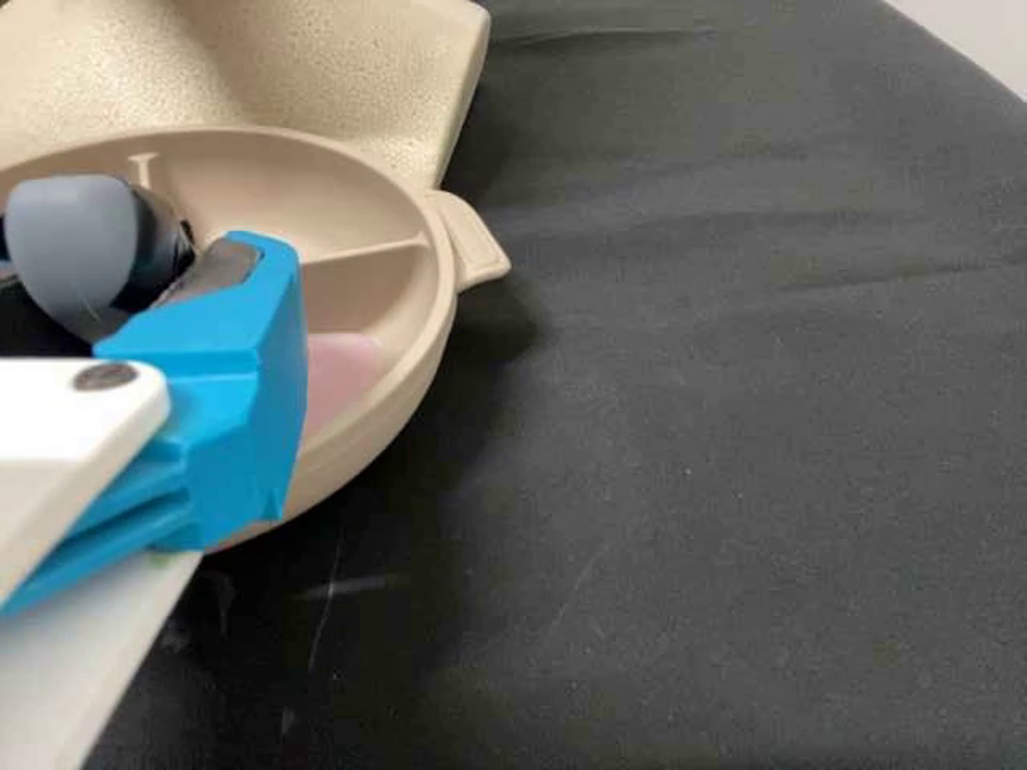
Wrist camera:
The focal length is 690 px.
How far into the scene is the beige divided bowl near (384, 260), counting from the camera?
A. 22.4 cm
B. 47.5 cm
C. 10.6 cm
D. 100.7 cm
A
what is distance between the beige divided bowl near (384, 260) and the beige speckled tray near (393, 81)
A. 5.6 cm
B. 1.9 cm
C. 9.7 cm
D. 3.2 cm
C
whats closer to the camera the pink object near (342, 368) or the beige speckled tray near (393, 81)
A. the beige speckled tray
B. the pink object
B
